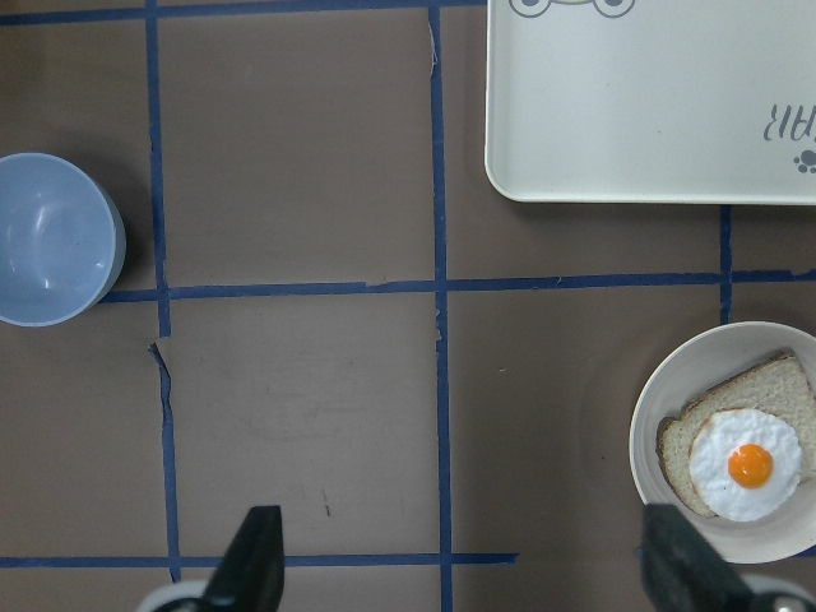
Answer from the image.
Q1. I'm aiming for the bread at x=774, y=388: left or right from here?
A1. Right for the bread at x=774, y=388.

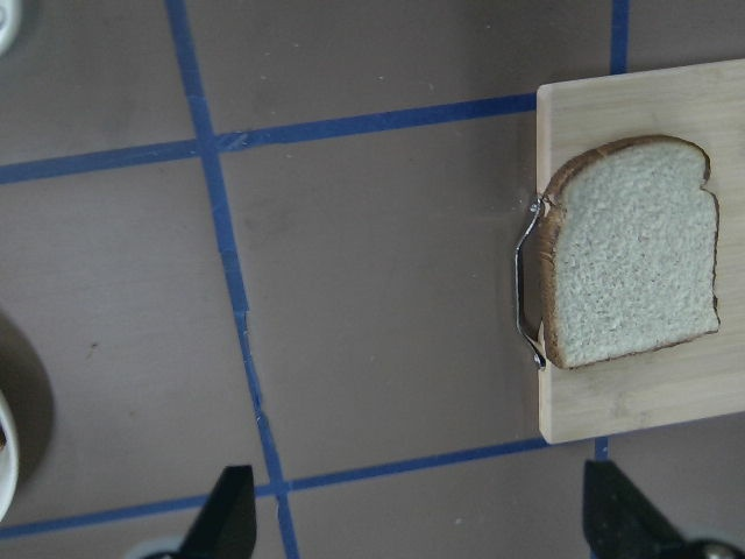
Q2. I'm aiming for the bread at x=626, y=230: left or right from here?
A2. Right for the bread at x=626, y=230.

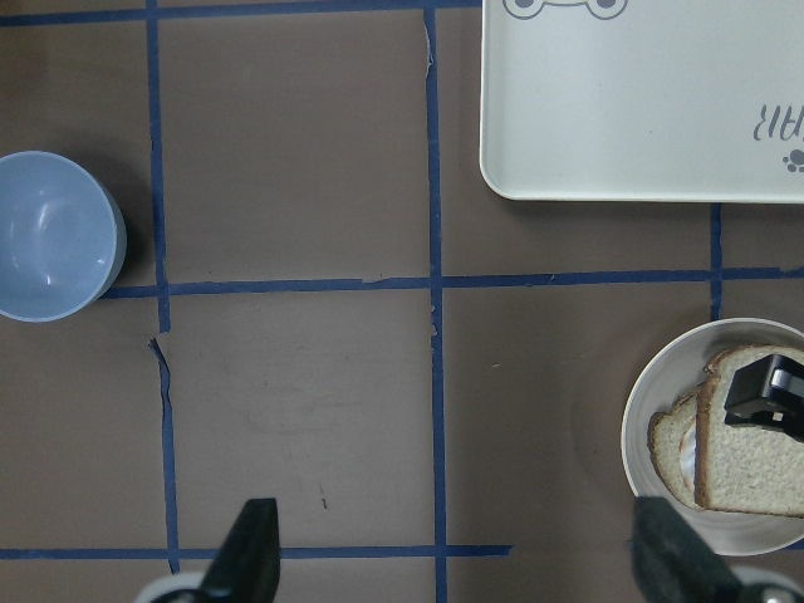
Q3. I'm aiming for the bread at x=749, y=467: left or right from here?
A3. Right for the bread at x=749, y=467.

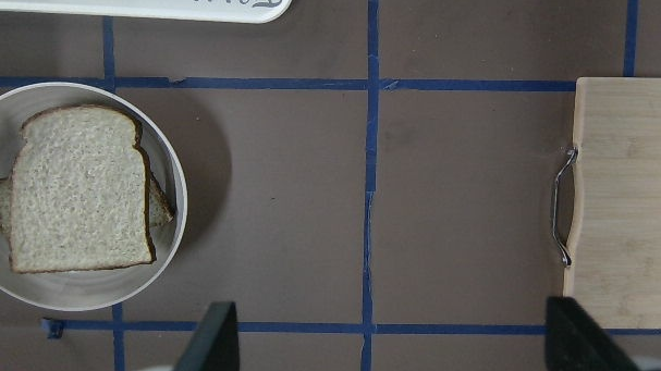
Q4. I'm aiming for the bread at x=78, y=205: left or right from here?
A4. Left for the bread at x=78, y=205.

